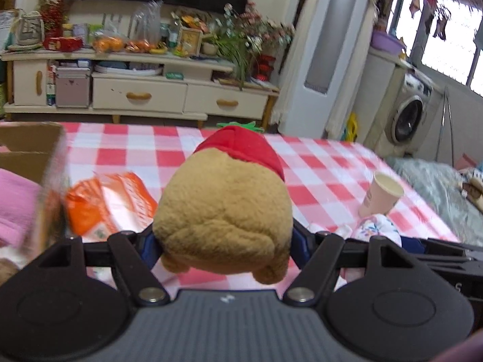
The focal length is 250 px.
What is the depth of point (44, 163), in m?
0.258
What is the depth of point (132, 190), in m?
0.239
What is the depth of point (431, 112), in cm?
172.7
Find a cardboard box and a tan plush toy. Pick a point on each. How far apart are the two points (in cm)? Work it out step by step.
Cardboard box: pixel (37, 146), depth ≈ 24.4 cm
Tan plush toy: pixel (223, 218), depth ≈ 9.9 cm
Gap across the image ≈ 23.3 cm
Depth gap = 24.4 − 9.9 = 14.5 cm
Total distance = √(gap across the image² + depth gap²) = √(23.3² + 14.5²) = 27.4 cm
